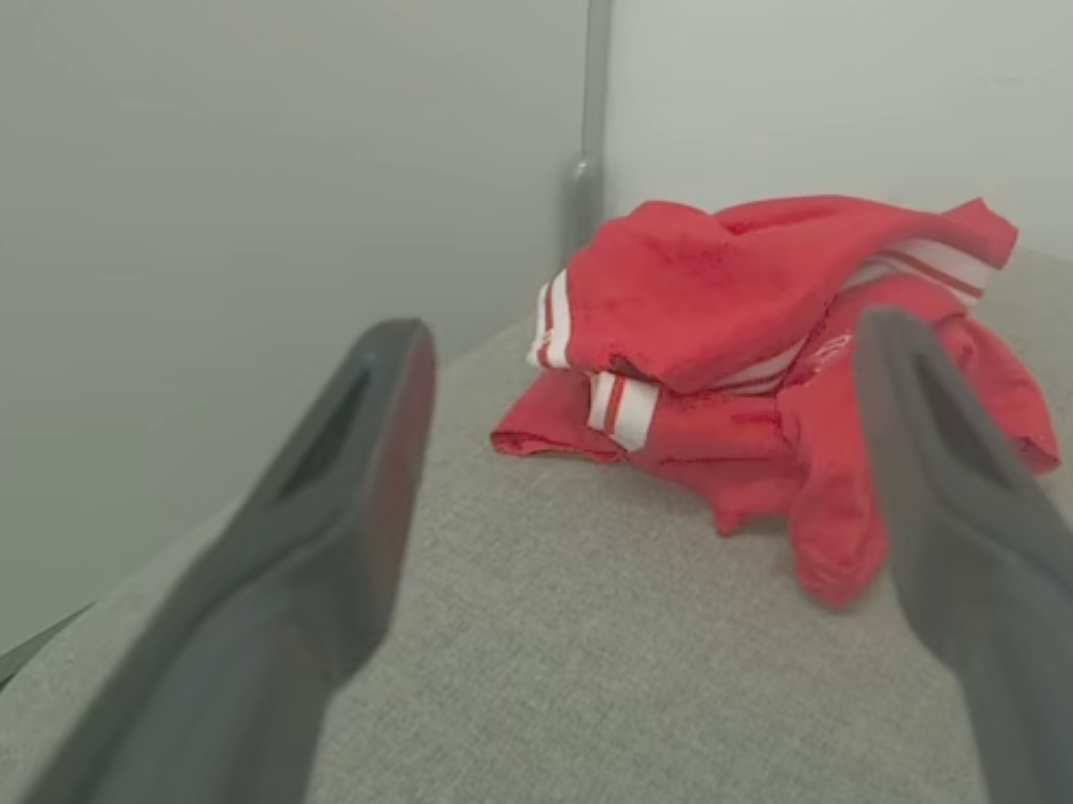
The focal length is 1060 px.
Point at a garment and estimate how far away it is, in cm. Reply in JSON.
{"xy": [704, 305], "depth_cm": 33.8}
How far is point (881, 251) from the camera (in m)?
0.358
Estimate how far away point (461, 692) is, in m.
0.282
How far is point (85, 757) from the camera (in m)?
0.063
